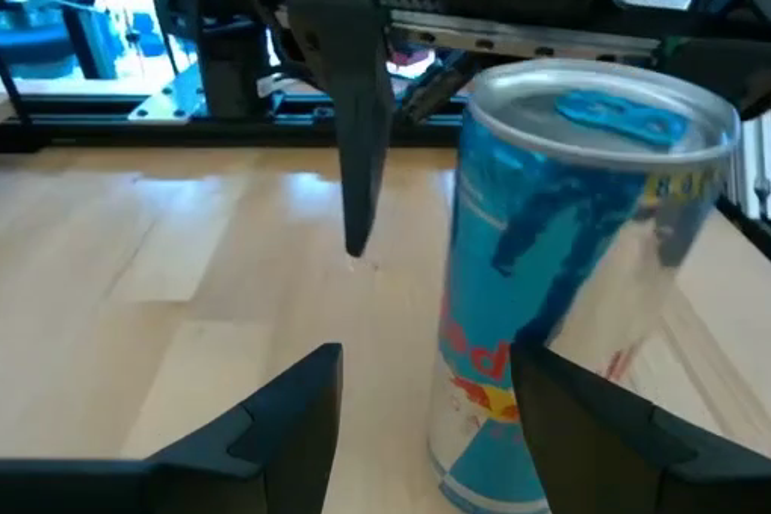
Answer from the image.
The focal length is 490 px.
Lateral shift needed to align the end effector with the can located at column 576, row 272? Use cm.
Right by 3.0 cm.
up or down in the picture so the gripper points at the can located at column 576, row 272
Up.
